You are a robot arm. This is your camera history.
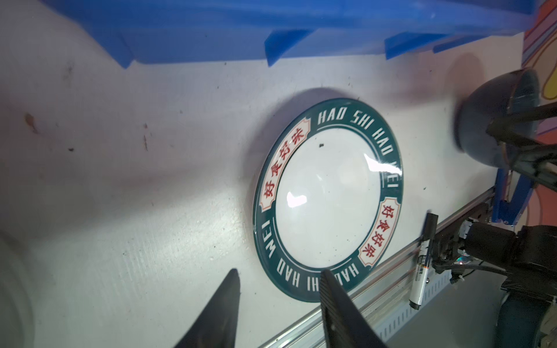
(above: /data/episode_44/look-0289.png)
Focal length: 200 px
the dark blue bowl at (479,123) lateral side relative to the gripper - Right
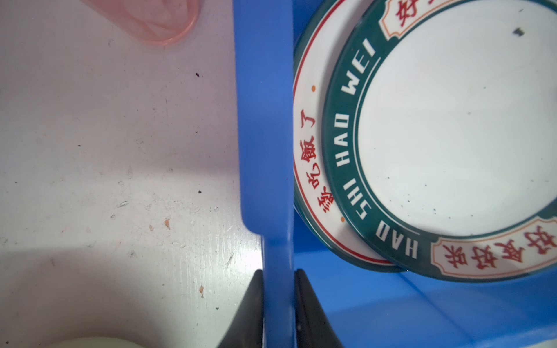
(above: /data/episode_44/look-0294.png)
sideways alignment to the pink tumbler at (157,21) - 85 millimetres to the left
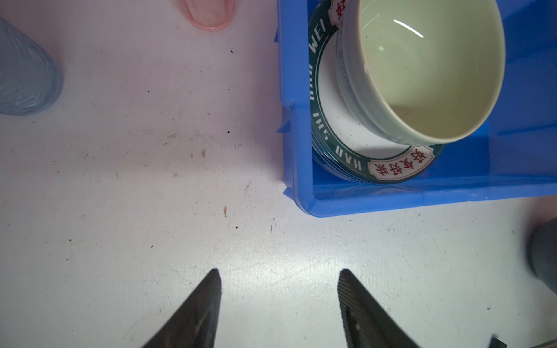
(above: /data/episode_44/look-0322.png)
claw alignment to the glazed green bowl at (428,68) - 161 millimetres to the right, then 85 millimetres up
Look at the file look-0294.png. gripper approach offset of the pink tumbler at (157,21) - 107 millimetres
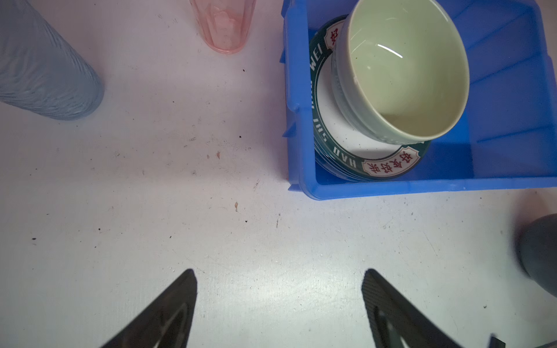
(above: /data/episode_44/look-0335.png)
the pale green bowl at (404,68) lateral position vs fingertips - 163 millimetres to the right
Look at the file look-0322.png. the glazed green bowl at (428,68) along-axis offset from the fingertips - 168 millimetres
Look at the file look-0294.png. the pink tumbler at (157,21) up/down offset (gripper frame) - 114 millimetres up
